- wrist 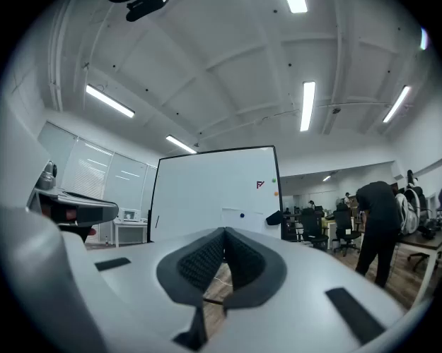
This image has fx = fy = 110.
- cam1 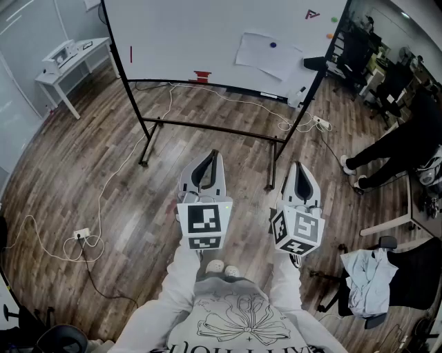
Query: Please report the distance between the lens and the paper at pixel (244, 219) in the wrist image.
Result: From the lens, the paper at pixel (244, 219) in the wrist image is about 0.75 m away.
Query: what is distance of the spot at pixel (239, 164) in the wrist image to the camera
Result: The spot at pixel (239, 164) in the wrist image is at a depth of 0.90 m.
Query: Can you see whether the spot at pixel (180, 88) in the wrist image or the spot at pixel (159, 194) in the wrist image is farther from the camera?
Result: Measured from the camera, the farther of the spot at pixel (180, 88) in the wrist image and the spot at pixel (159, 194) in the wrist image is the spot at pixel (180, 88) in the wrist image.
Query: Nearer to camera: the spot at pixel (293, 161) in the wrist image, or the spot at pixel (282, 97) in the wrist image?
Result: Of the spot at pixel (293, 161) in the wrist image and the spot at pixel (282, 97) in the wrist image, the lower depth value goes to the spot at pixel (282, 97) in the wrist image.
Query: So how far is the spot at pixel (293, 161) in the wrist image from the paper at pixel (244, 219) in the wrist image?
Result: Measured in 3D, the distance from the spot at pixel (293, 161) in the wrist image to the paper at pixel (244, 219) in the wrist image is 3.83 m.
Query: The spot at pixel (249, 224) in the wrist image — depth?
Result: The range from the camera to the spot at pixel (249, 224) in the wrist image is 0.74 m.
